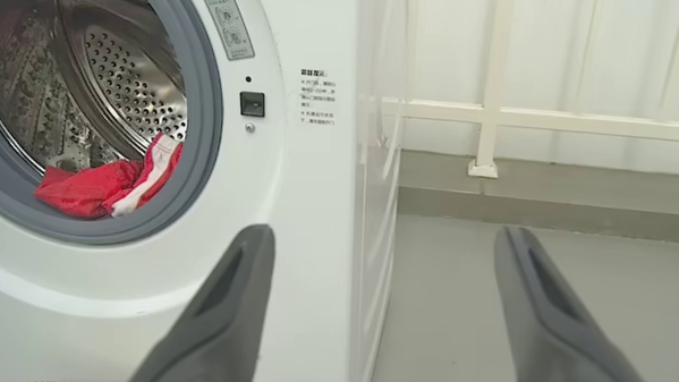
Where along the depth axis is the white railing @ (663, 128), counting from the camera in m?

1.276 meters

how far between pixel (161, 160) and the white railing @ (663, 128)
Report lengths in m.

1.173 meters

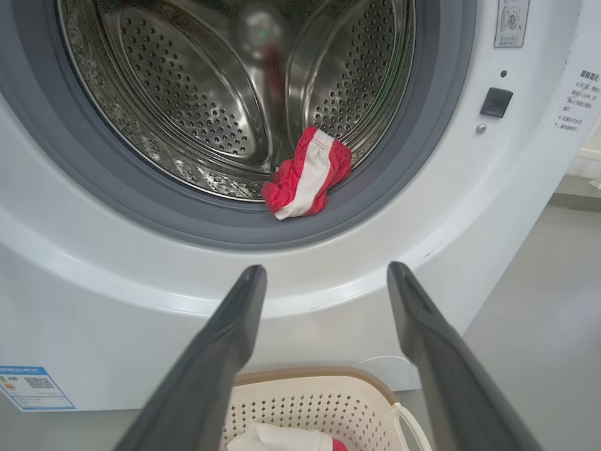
Where along the depth axis is pixel (200, 316), counting from the camera in m?

0.325 meters

how far between the clothes @ (307, 182) and pixel (200, 316)
Report lengths in m.

0.178 meters

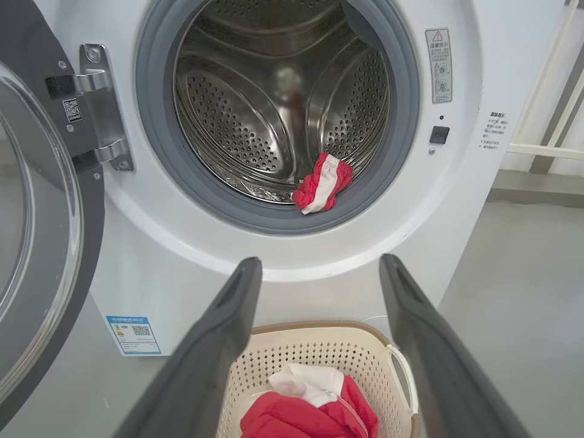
Where along the depth axis is the white washing machine @ (475, 201), counting from the camera in m?

0.400 meters

how far between the white washing machine @ (475, 201) and the cream basket @ (378, 356)
Report lengths in m.

0.296 meters

